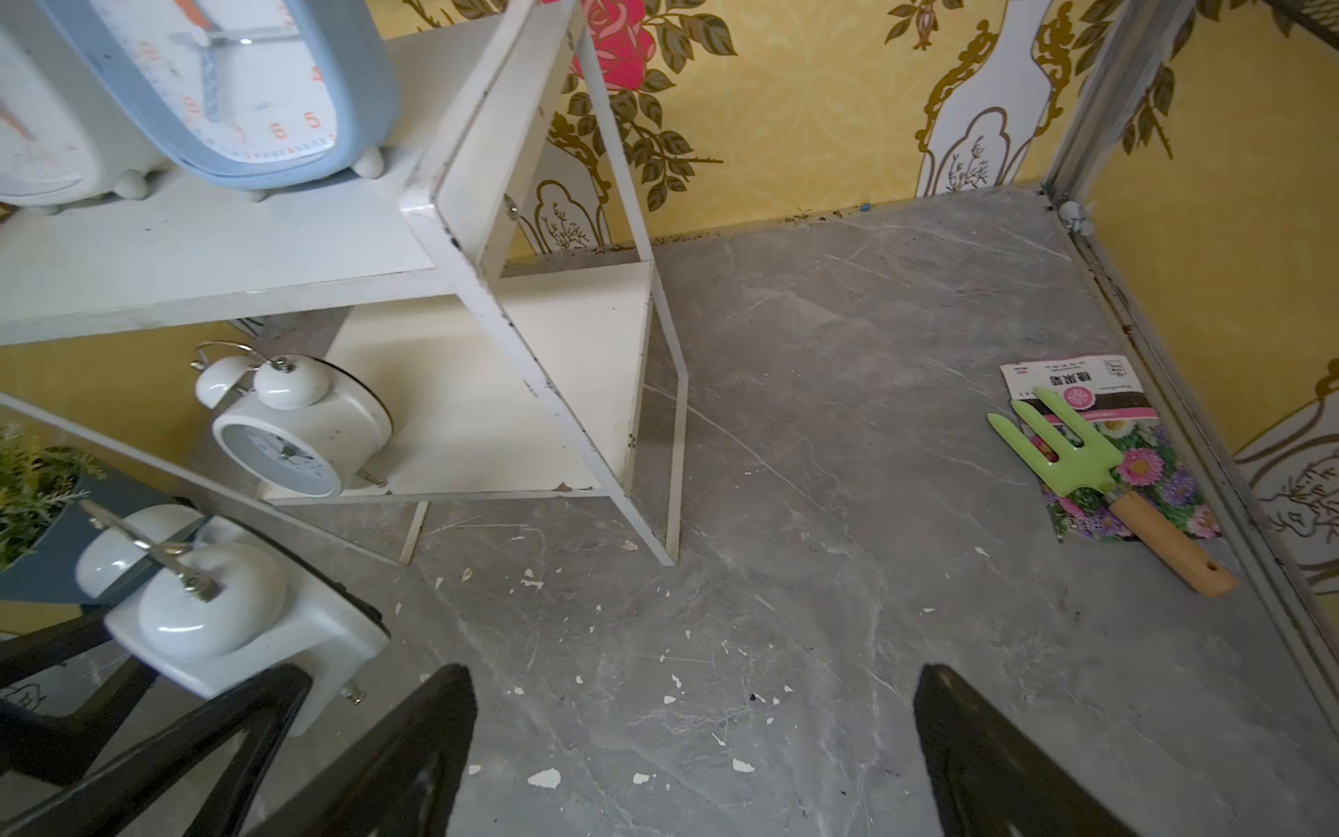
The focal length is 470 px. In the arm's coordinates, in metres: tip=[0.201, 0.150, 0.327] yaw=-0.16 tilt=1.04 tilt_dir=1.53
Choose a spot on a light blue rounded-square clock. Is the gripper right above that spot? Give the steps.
Light blue rounded-square clock: at (258, 88)
Where the gripper would land: (767, 727)
Offset right in the image ≈ -0.159 m
Offset up in the image ≈ 0.187 m
Image right, in the arm's axes = (cos(yaw), sin(yaw)) = (cos(-0.16), sin(-0.16)) = (0.987, -0.159)
Image up, in the arm's axes = (-sin(yaw), cos(yaw)) = (0.159, 0.987)
Move = offset right × image right + offset up × image up = -0.159 × (0.987, -0.159) + 0.187 × (0.159, 0.987) = (-0.127, 0.210) m
New position = tip + move = (0.201, 0.150) + (-0.127, 0.210) = (0.074, 0.360) m
Length of the move = √((-0.127)² + 0.210²) = 0.245 m
Lined up (within 0.02 m)? 0.245 ≥ 0.02, so no
